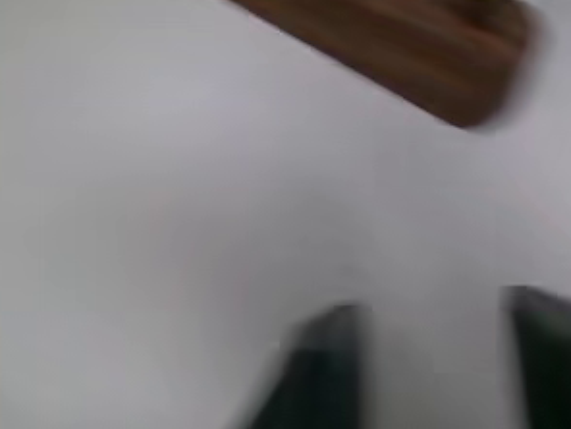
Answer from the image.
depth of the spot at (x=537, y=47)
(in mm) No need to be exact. 176 mm
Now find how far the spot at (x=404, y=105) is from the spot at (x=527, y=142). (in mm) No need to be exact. 28 mm
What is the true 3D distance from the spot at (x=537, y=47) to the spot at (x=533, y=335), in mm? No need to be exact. 112 mm
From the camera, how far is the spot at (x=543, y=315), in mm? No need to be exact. 83 mm
